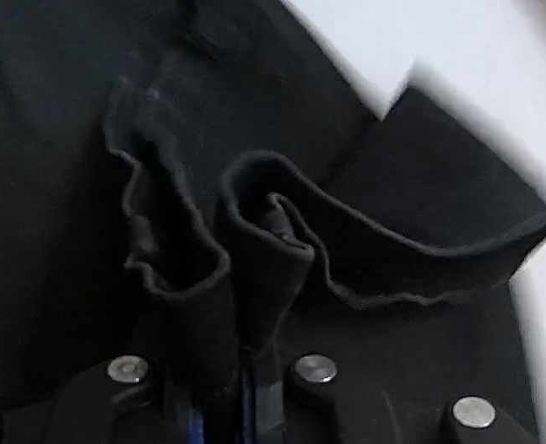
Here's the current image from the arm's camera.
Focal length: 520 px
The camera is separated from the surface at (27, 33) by 14 cm.
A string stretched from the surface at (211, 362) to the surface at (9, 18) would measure 12 cm.
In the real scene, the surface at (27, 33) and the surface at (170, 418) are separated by 12 cm, point to point.
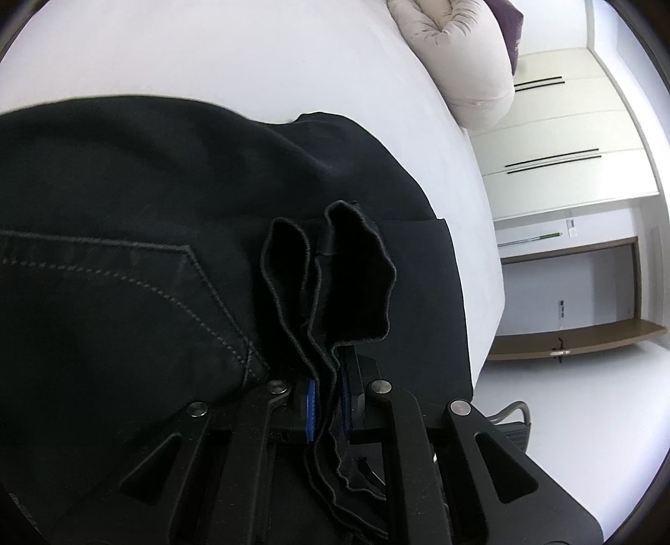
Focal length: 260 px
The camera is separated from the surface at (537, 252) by 230 cm.
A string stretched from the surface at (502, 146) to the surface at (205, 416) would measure 307 cm.
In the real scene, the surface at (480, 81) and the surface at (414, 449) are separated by 105 cm, point to point.
